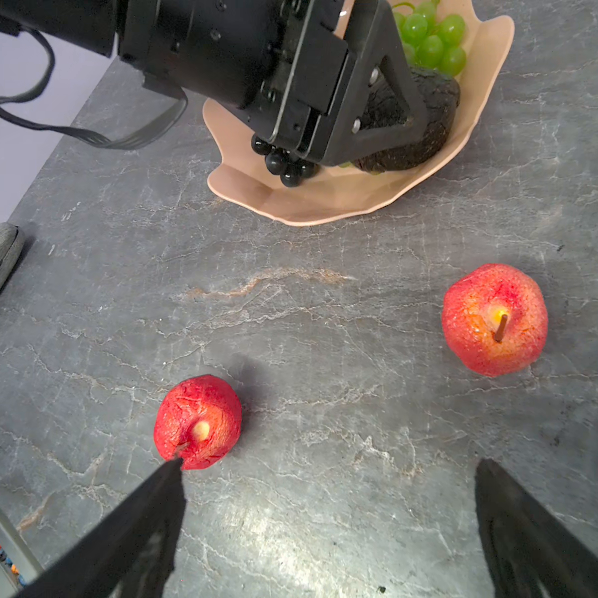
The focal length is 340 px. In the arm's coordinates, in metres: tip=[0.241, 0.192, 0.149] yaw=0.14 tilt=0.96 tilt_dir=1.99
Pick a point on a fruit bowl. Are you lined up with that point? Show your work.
Fruit bowl: pixel (344, 192)
Spot straight below the gripper: (403, 464)
Gap right in the image ≈ -0.028 m
Gap up in the image ≈ 0.197 m
Image right, in the arm's axes = (cos(yaw), sin(yaw)) = (cos(0.14), sin(0.14)) = (0.990, 0.140)
Image up, in the arm's axes = (-sin(yaw), cos(yaw)) = (-0.140, 0.990)
Move = gap right · image right + gap up · image up = -0.028 · (0.990, 0.140) + 0.197 · (-0.140, 0.990) = (-0.055, 0.191) m
Goal = tip + move = (0.241, 0.192) + (-0.055, 0.191) = (0.186, 0.383) m
Distance to move = √((-0.055)² + 0.191²) = 0.199 m
Lined up (within 0.02 m)? 0.199 ≥ 0.02, so no
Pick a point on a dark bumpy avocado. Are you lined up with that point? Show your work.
Dark bumpy avocado: pixel (437, 85)
Spot straight below the gripper: (403, 464)
Gap right in the image ≈ 0.054 m
Gap up in the image ≈ 0.207 m
Image right, in the arm's axes = (cos(yaw), sin(yaw)) = (cos(0.14), sin(0.14)) = (0.990, 0.140)
Image up, in the arm's axes = (-sin(yaw), cos(yaw)) = (-0.140, 0.990)
Move = gap right · image right + gap up · image up = 0.054 · (0.990, 0.140) + 0.207 · (-0.140, 0.990) = (0.024, 0.212) m
Goal = tip + move = (0.241, 0.192) + (0.024, 0.212) = (0.265, 0.404) m
Distance to move = √(0.024² + 0.212²) = 0.213 m
Lined up (within 0.02 m)? 0.213 ≥ 0.02, so no
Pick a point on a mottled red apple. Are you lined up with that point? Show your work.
Mottled red apple: pixel (494, 306)
Spot straight below the gripper: (403, 464)
Gap right in the image ≈ 0.063 m
Gap up in the image ≈ 0.073 m
Image right, in the arm's axes = (cos(yaw), sin(yaw)) = (cos(0.14), sin(0.14)) = (0.990, 0.140)
Image up, in the arm's axes = (-sin(yaw), cos(yaw)) = (-0.140, 0.990)
Move = gap right · image right + gap up · image up = 0.063 · (0.990, 0.140) + 0.073 · (-0.140, 0.990) = (0.052, 0.081) m
Goal = tip + move = (0.241, 0.192) + (0.052, 0.081) = (0.293, 0.273) m
Distance to move = √(0.052² + 0.081²) = 0.096 m
Lined up (within 0.02 m)? 0.096 ≥ 0.02, so no
